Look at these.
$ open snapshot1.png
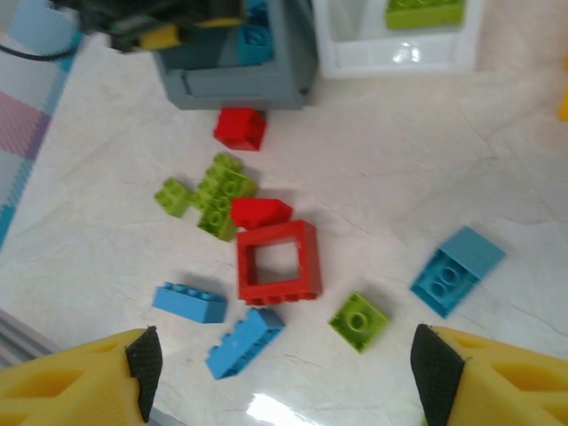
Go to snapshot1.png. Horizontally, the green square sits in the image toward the left.
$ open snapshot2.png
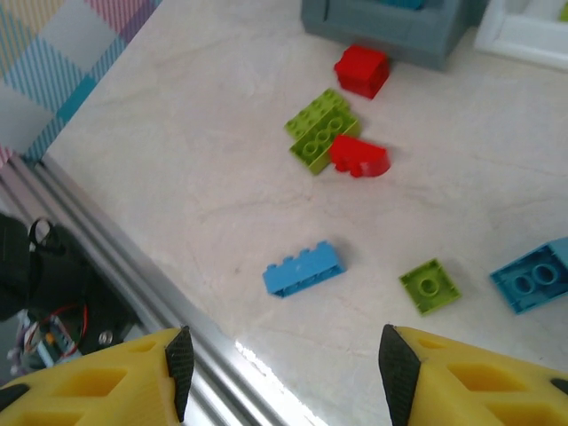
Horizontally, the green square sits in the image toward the right.
